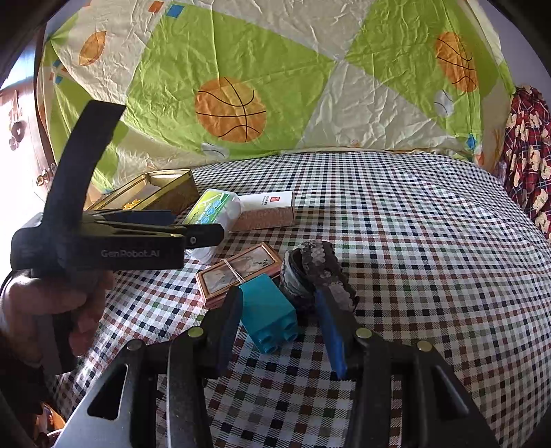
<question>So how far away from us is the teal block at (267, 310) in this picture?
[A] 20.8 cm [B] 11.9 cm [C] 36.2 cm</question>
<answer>[B] 11.9 cm</answer>
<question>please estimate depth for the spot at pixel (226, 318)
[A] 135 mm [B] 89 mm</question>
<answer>[B] 89 mm</answer>
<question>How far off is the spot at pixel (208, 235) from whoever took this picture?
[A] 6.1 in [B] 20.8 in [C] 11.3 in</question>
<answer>[A] 6.1 in</answer>
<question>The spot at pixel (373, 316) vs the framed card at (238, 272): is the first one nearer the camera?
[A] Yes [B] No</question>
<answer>[A] Yes</answer>
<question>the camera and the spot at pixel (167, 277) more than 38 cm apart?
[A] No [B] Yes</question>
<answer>[A] No</answer>
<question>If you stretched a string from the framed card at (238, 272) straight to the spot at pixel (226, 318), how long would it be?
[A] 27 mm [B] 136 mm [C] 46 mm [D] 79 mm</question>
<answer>[D] 79 mm</answer>
